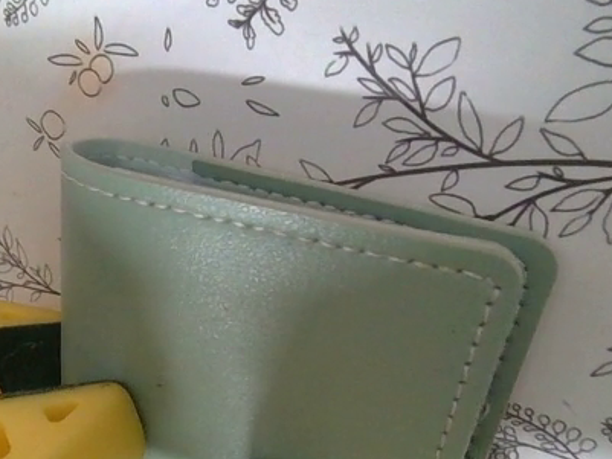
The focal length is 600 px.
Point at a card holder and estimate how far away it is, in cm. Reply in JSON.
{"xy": [316, 342], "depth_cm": 8.5}
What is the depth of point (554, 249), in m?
0.083
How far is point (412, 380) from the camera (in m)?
0.082
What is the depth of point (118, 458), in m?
0.097
